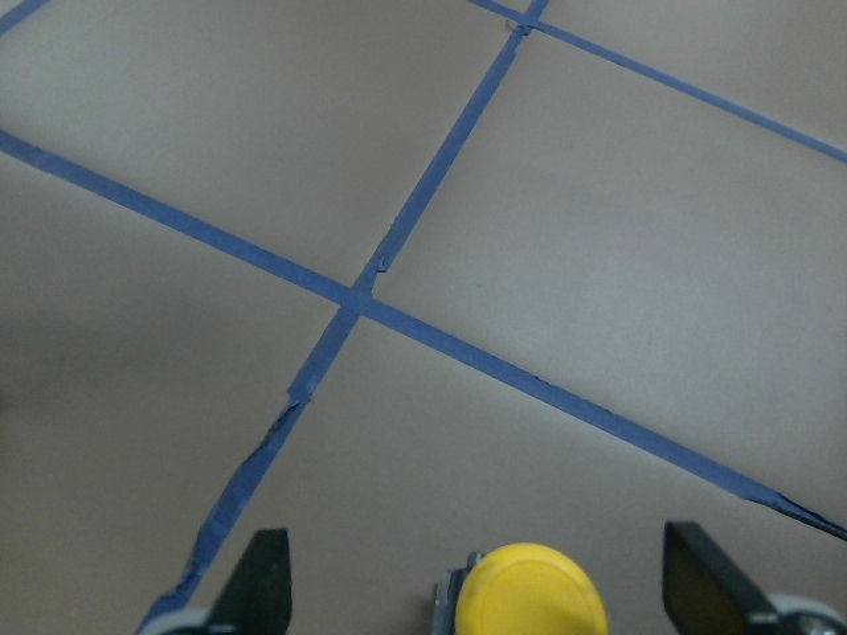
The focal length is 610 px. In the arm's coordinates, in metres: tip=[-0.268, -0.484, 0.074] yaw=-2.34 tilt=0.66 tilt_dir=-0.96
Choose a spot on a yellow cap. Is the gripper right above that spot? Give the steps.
Yellow cap: at (532, 598)
Spot straight below the gripper: (432, 586)
Error right in the picture ≈ 0.013 m
Error up in the picture ≈ -0.014 m
Picture right, in the arm's axes = (cos(yaw), sin(yaw)) = (cos(-2.34), sin(-2.34)) = (-0.696, -0.718)
Picture up, in the arm's axes = (-sin(yaw), cos(yaw)) = (0.718, -0.696)
Move = error right × picture right + error up × picture up = 0.013 × (-0.696, -0.718) + (-0.014) × (0.718, -0.696) = (-0.019, 0.000) m
Goal = tip + move = (-0.268, -0.484) + (-0.019, 0.000) = (-0.287, -0.484) m
Distance to move = √((-0.019)² + 0.000²) = 0.019 m
Lined up (within 0.02 m)? 0.019 < 0.02, so yes
